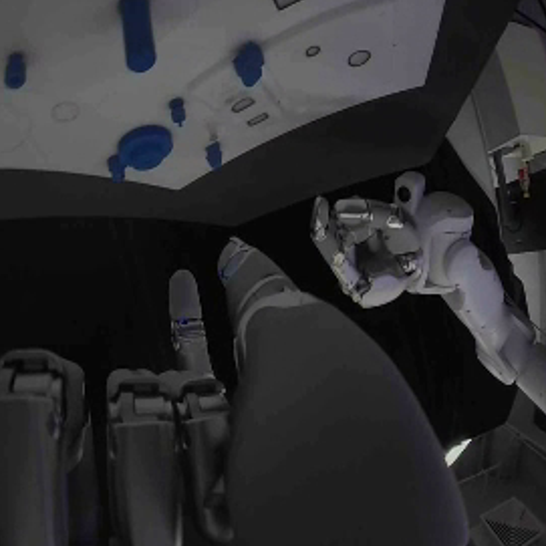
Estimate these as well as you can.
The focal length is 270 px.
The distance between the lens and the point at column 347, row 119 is 38 cm.
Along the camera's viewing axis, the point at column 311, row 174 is 60 cm out.
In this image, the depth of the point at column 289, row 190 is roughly 68 cm.
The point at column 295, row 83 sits 26 cm from the camera.
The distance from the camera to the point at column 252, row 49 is 20 cm.
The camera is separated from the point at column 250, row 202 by 70 cm.
